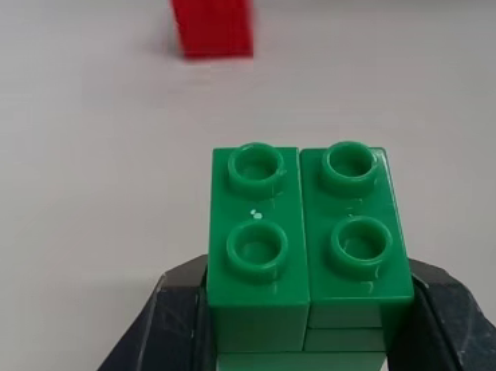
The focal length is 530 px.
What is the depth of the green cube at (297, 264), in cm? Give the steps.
Physical span ≈ 3.2 cm
Endpoints: (209, 264), (409, 264)
Span in pixels = 409 - 209 = 200 px
Distance from the camera = focal length · physical span / span in pixels = 530 · 3.2 / 200 = 8.5 cm
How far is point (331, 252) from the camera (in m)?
0.082
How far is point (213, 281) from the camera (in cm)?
8.3
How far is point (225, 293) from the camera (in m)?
0.082
